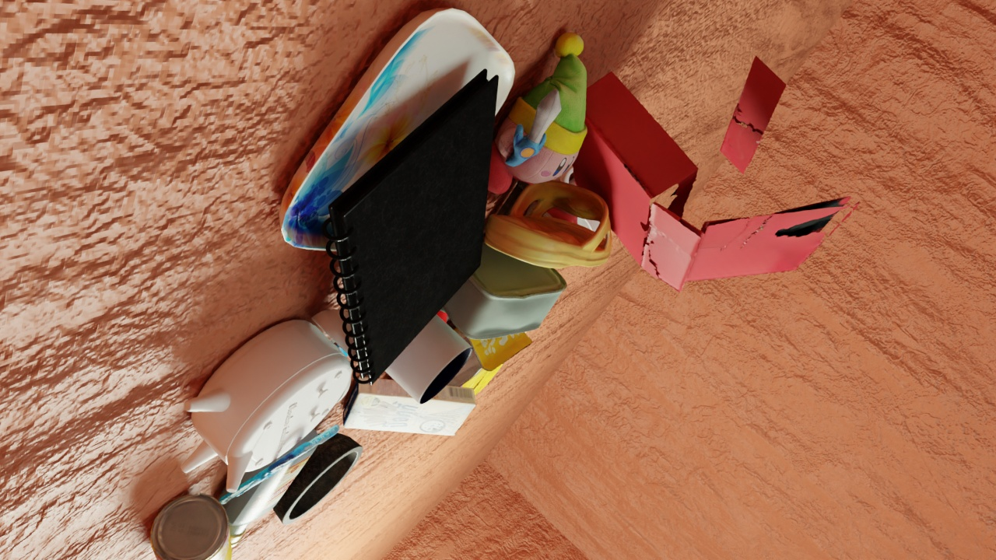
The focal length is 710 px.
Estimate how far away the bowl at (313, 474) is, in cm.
84.0
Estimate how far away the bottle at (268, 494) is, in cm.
75.0
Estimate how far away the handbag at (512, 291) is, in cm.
74.8
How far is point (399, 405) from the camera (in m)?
0.88
